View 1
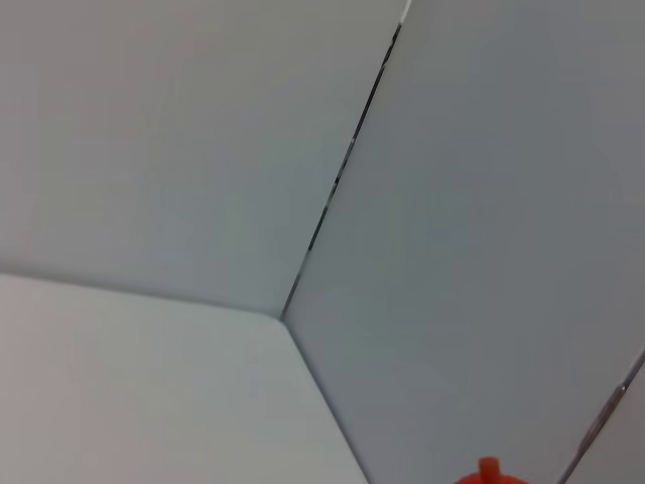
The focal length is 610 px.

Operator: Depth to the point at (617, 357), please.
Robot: 34.4 centimetres
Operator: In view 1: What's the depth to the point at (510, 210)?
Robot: 43.8 centimetres
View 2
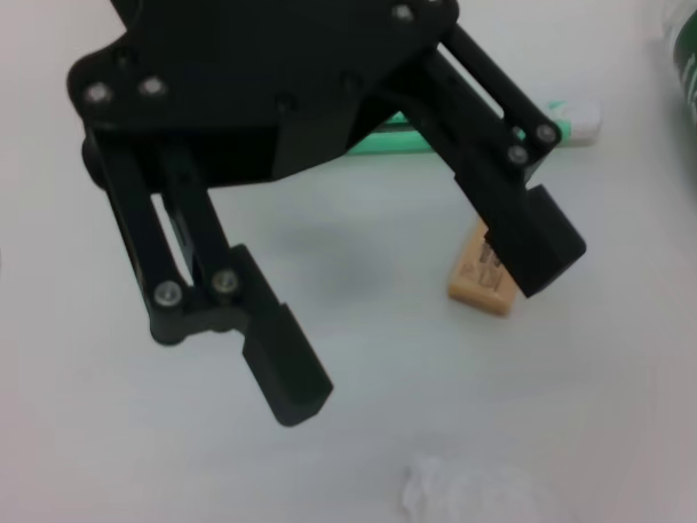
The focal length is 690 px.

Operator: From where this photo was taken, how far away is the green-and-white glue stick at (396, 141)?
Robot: 27.4 centimetres
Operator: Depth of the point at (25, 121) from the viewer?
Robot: 30.4 centimetres
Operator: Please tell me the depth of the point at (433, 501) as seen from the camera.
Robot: 21.1 centimetres
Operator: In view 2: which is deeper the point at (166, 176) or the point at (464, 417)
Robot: the point at (464, 417)
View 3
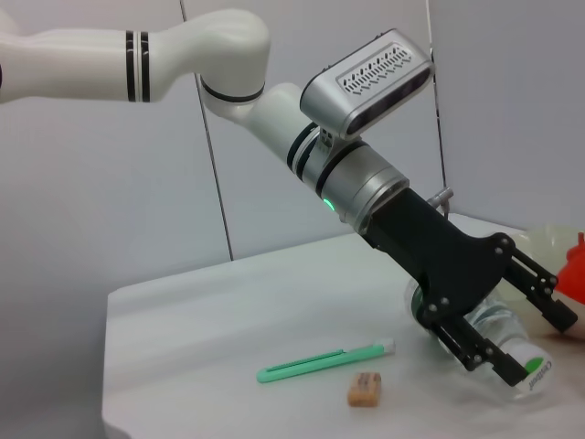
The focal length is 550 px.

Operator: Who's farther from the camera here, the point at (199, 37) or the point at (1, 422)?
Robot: the point at (1, 422)
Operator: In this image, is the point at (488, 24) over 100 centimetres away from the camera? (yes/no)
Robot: no
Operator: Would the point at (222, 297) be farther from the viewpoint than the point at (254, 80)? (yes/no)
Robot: yes
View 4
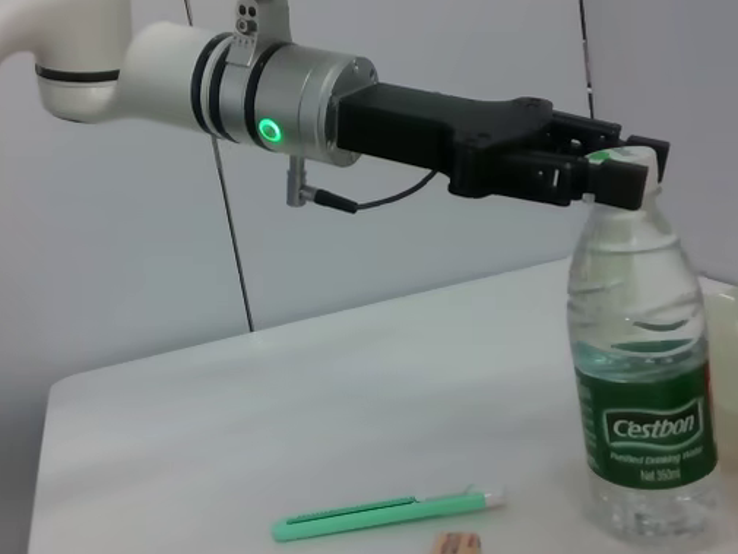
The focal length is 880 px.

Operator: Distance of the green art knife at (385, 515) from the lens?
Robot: 48.1 centimetres
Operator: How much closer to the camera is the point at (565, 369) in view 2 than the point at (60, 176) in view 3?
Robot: 57.7 centimetres
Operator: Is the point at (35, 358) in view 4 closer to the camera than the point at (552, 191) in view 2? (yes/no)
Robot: no
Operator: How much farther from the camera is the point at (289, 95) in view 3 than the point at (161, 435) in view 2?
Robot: 23.3 centimetres
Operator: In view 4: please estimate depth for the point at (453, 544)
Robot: 43.3 centimetres
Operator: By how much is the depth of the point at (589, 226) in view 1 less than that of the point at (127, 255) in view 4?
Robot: 46.3 centimetres
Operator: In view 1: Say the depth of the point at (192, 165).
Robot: 61.2 centimetres
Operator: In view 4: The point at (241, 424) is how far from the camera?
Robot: 65.2 centimetres
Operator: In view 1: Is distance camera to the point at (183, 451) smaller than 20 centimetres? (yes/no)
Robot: no
